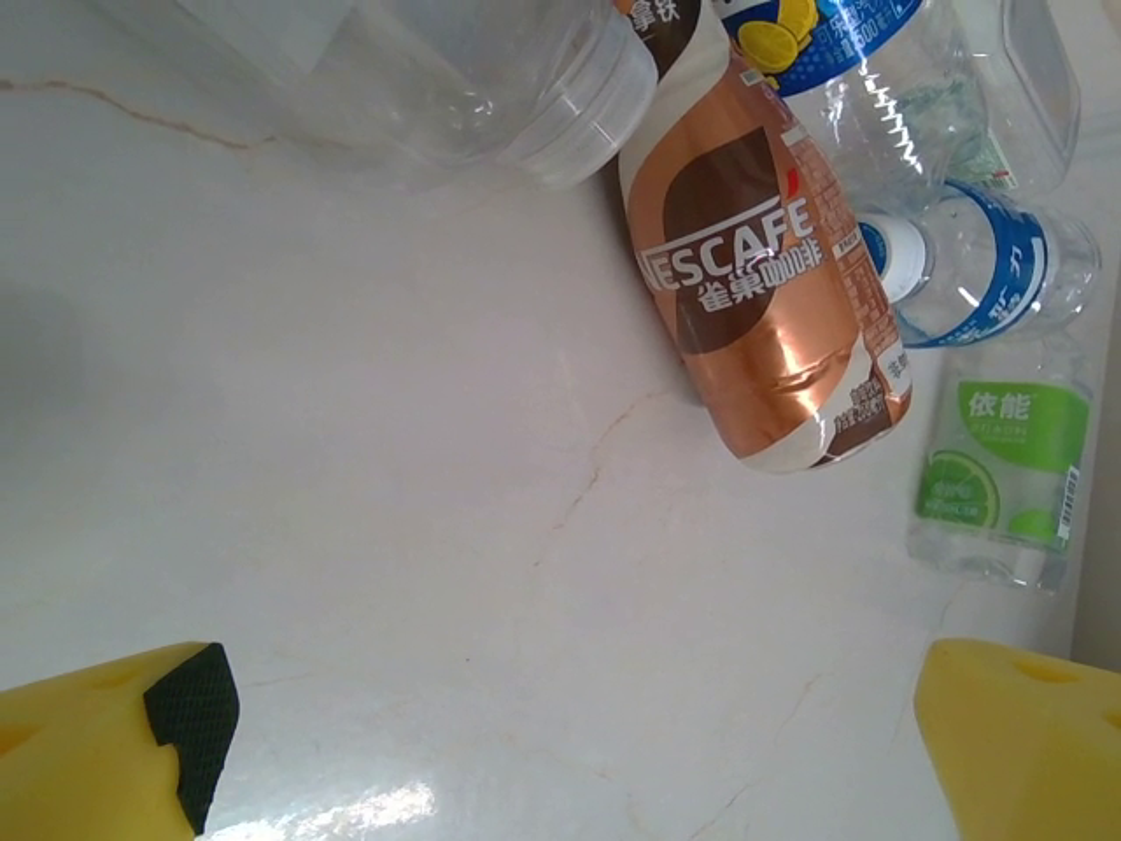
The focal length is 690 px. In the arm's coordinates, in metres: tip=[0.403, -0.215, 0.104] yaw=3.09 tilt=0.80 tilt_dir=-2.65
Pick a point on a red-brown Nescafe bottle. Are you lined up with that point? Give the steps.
Red-brown Nescafe bottle: pixel (771, 298)
Spot straight below the gripper: (329, 558)
Error right in the picture ≈ 0.095 m
Error up in the picture ≈ 0.060 m
Picture right, in the arm's axes = (cos(yaw), sin(yaw)) = (cos(3.09), sin(3.09)) = (-0.999, 0.052)
Picture up, in the arm's axes = (-sin(yaw), cos(yaw)) = (-0.052, -0.999)
Move = error right · picture right + error up · picture up = 0.095 · (-0.999, 0.052) + 0.060 · (-0.052, -0.999) = (-0.098, -0.055) m
Target = tip + move = (0.403, -0.215) + (-0.098, -0.055) = (0.305, -0.270) m
Distance to move = √((-0.098)² + (-0.055)²) = 0.112 m
Lined up (within 0.02 m)? 0.112 ≥ 0.02, so no
